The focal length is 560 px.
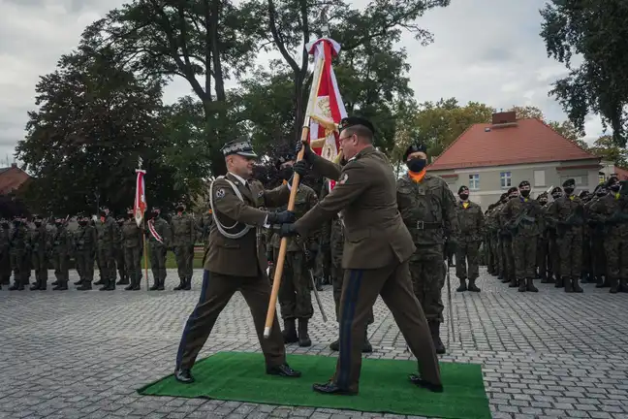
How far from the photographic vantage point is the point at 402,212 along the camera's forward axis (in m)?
6.35

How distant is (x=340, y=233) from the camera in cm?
712

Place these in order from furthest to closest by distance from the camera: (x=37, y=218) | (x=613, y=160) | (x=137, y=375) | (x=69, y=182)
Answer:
1. (x=613, y=160)
2. (x=69, y=182)
3. (x=37, y=218)
4. (x=137, y=375)

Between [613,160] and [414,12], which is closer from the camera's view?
[414,12]

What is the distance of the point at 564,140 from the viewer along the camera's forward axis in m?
48.7

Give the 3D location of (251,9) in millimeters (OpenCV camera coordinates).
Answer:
(-3030, -9701, 26953)

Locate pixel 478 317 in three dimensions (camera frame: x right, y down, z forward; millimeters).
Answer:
(2576, 1694, 8719)

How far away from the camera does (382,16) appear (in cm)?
2656

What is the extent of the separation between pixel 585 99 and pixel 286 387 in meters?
24.7

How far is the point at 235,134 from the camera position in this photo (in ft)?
86.2

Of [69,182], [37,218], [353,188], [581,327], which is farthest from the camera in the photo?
[69,182]

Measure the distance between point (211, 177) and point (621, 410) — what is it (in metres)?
24.8

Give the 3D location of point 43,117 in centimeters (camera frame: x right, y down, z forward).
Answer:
(-1676, -567, 3441)

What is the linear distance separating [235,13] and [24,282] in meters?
16.5

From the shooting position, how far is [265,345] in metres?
5.38

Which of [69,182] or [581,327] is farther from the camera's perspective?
[69,182]

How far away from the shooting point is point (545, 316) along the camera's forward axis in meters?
8.57

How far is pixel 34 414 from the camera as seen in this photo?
4.38m

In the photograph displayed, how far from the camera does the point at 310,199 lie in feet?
24.9

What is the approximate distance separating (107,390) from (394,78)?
26.4 metres

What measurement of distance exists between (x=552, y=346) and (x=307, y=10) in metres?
22.9

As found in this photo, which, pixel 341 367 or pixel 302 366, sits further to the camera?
pixel 302 366

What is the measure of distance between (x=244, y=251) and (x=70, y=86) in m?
34.5
